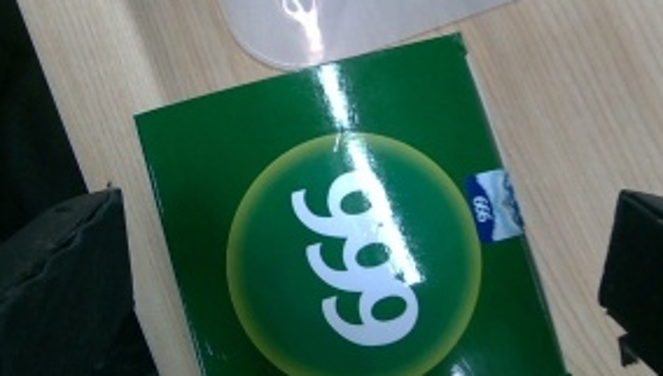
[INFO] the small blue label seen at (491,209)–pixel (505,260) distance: 12 mm
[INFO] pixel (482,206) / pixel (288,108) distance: 48 mm
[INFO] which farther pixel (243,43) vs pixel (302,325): pixel (243,43)
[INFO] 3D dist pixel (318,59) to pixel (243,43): 29 mm
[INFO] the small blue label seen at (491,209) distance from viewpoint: 114 mm
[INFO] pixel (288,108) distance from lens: 110 mm
